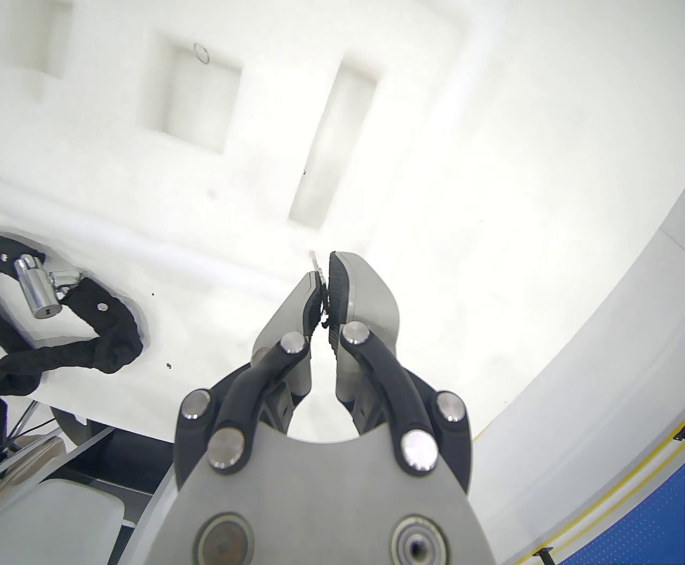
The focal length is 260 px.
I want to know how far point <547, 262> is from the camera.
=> 22.0 centimeters.
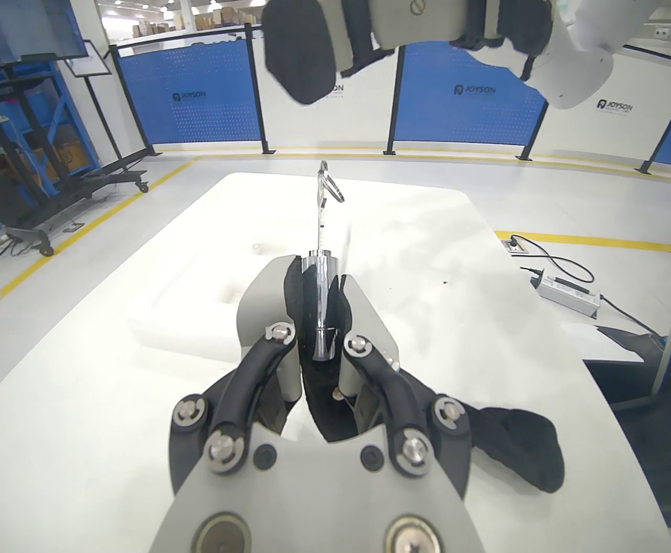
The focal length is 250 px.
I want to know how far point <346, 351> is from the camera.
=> 8.6 centimeters.
